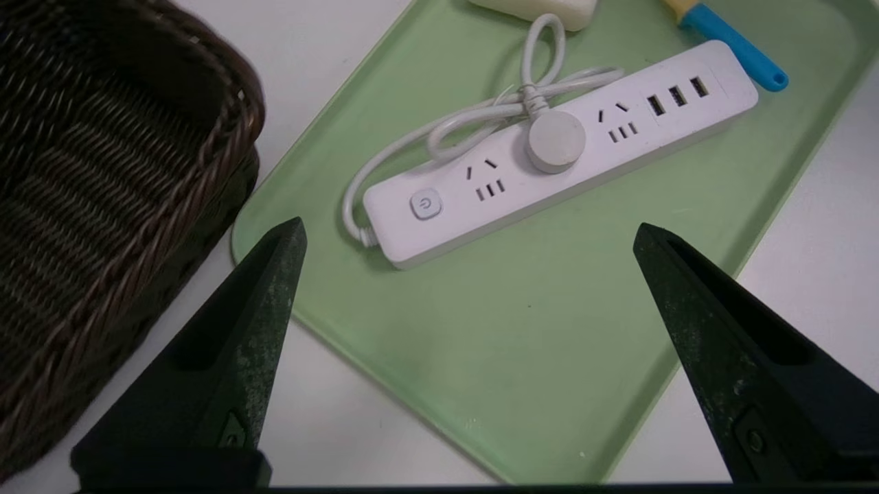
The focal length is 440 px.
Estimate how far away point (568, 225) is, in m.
0.278
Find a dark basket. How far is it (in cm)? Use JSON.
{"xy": [132, 112], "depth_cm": 29.5}
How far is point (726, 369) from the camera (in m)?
0.083
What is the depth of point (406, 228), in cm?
25.3
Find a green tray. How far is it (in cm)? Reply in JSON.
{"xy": [508, 335], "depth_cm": 26.8}
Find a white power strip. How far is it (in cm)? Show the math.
Pixel: (441, 204)
Opposite edges: (375, 233), (746, 74)
Size in the image = √((746 - 375)² + (233 - 74)²) = 404 px
Real size ≈ 23.6 cm
Depth = focal length · real size / size in the image = 440 · 23.6 / 404 = 25.7 cm
